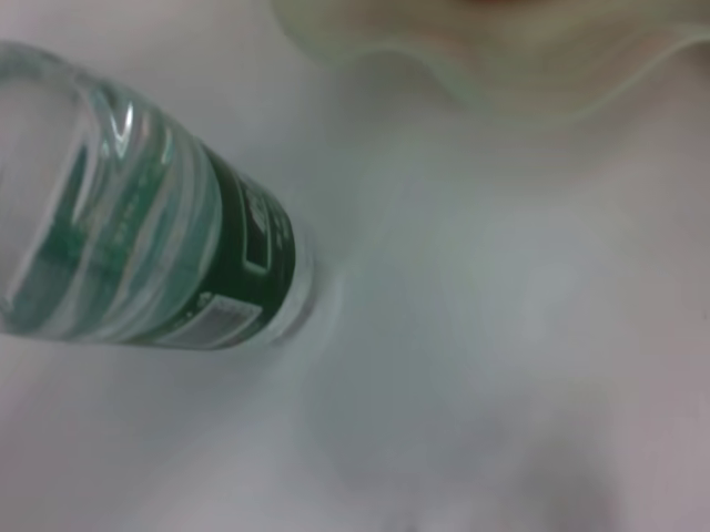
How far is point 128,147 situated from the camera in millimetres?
132

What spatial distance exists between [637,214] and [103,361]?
0.195 meters

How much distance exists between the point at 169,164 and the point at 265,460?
0.410ft

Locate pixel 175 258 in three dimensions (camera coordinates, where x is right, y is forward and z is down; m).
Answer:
(-0.041, 0.148, -0.002)

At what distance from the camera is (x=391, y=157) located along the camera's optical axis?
240mm

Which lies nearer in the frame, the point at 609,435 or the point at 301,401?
the point at 609,435

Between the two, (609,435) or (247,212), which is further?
(609,435)

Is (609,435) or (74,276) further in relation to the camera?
(609,435)

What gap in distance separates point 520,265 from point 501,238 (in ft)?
0.036

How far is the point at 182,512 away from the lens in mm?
234

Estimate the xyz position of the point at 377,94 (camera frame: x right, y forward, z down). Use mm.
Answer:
(6, 246, -63)

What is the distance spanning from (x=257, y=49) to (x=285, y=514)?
172 millimetres

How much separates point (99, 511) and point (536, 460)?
0.504ft

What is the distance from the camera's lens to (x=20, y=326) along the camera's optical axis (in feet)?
0.443

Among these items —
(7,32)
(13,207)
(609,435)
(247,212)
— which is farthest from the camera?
(7,32)

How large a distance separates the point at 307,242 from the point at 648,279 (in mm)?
112

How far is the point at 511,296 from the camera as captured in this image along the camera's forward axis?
0.221m

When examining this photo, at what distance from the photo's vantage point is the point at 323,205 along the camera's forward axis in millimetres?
243

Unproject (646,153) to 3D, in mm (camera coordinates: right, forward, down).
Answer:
(92, 219, -37)

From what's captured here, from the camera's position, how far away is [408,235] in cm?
23.3

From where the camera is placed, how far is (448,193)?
23.3cm

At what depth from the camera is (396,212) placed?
0.774 ft

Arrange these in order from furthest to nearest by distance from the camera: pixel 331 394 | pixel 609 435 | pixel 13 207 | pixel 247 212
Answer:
pixel 331 394 > pixel 609 435 > pixel 247 212 > pixel 13 207
